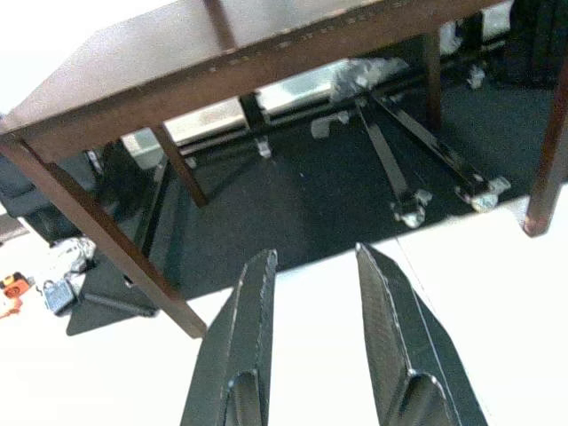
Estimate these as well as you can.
**Question:** What's the distance to the spot at pixel (419,367) from the camera position?
A) 0.04 m
B) 0.01 m
C) 0.07 m
D) 0.02 m
**Answer:** C)

**Question:** What's the length of the vector from the spot at pixel (46,243) to the spot at pixel (419,193)?
A) 1.47 m
B) 0.69 m
C) 3.16 m
**Answer:** A)

**Question:** Can you tell how far the spot at pixel (533,272) is from the camera?
A) 0.81 m
B) 2.32 m
C) 1.37 m
D) 3.92 m
**Answer:** A)

**Question:** What depth does the camera see the spot at pixel (419,193) at?
A) 0.99 m
B) 1.90 m
**Answer:** A)

